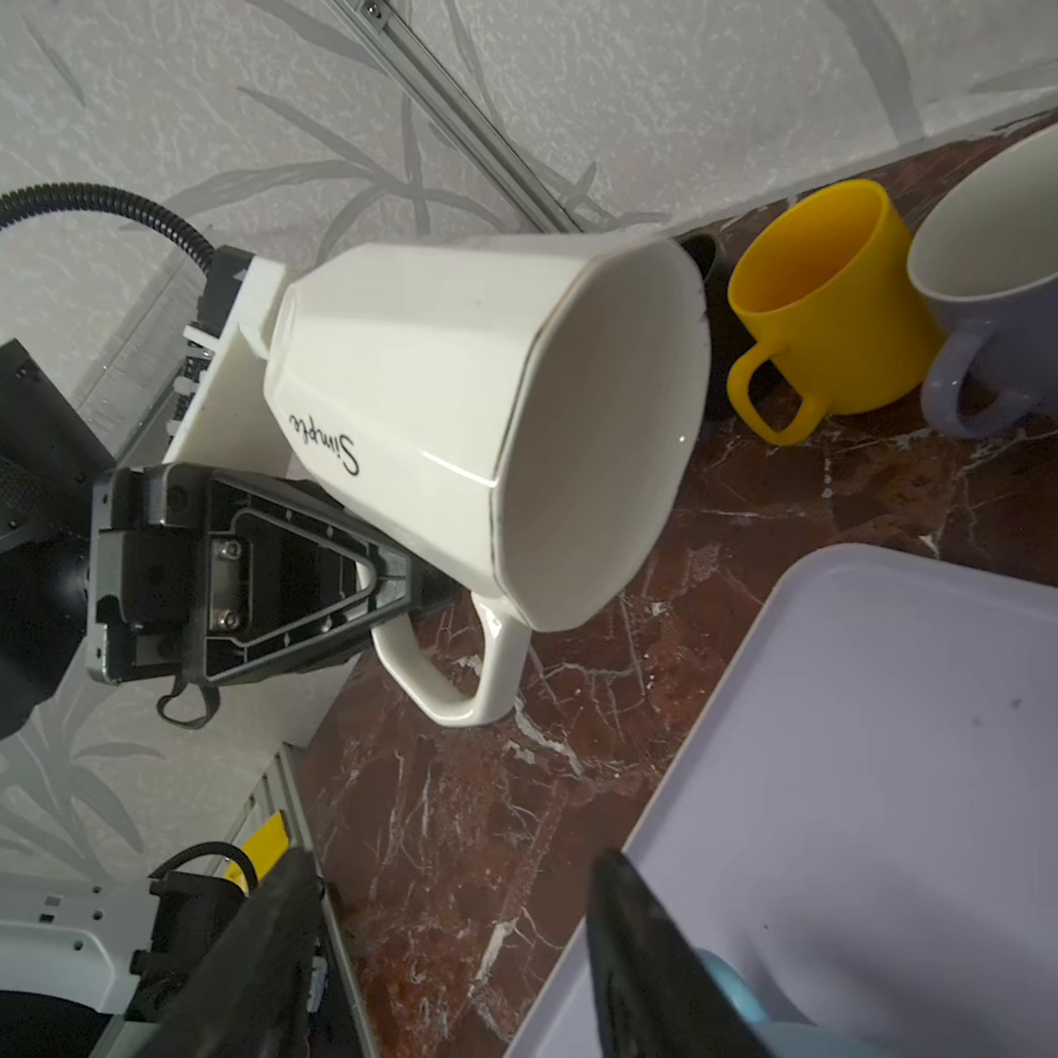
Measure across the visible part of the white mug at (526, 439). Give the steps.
Actual span ≈ 9.0 cm
Endpoints: (440, 245), (602, 608)
Span in the image = √((602 - 440)² + (608 - 245)²) = 398 px
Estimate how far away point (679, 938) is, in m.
0.072
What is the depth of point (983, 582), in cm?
26.0
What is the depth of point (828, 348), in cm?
32.0
